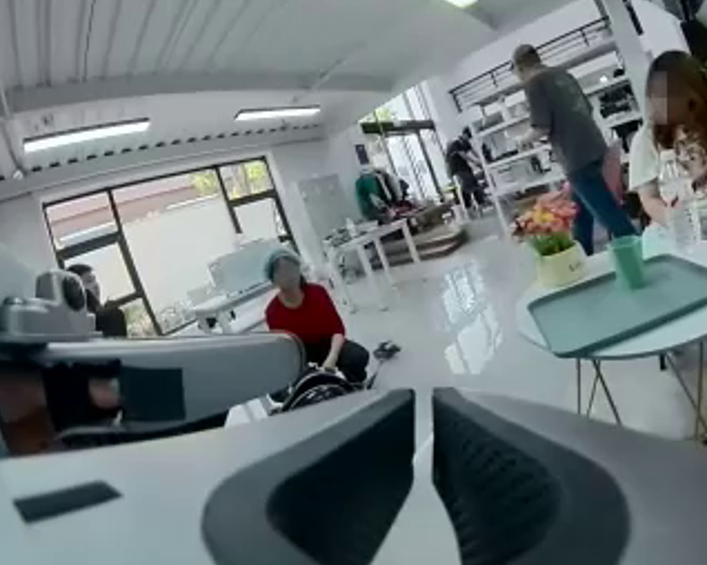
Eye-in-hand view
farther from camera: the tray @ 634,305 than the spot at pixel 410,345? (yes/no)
No
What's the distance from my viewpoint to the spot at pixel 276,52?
296.7 cm
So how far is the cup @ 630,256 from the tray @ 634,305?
9.1 cm
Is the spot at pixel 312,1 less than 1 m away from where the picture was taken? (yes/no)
No
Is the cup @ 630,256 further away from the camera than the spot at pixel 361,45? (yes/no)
No
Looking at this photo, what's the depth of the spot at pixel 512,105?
319.6 cm
